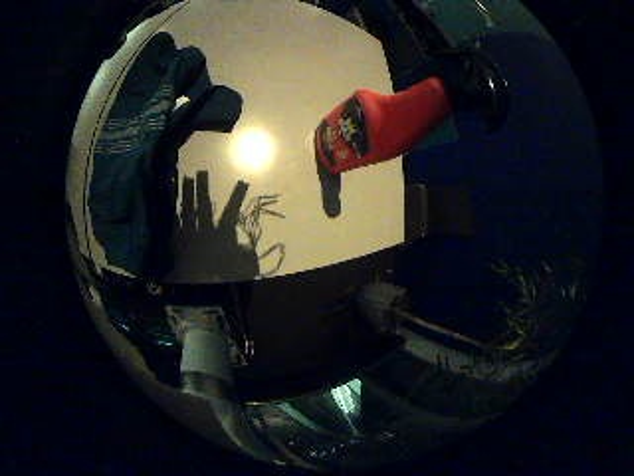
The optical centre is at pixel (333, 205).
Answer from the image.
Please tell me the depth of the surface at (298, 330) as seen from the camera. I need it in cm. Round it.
Approx. 108 cm.
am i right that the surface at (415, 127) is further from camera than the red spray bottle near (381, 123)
No.
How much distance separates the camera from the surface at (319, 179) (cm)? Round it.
Approx. 27 cm.
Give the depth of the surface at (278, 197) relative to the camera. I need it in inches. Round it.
Approx. 9 in.
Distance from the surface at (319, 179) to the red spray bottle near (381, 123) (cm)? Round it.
Approx. 15 cm.
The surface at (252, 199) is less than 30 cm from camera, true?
Yes.
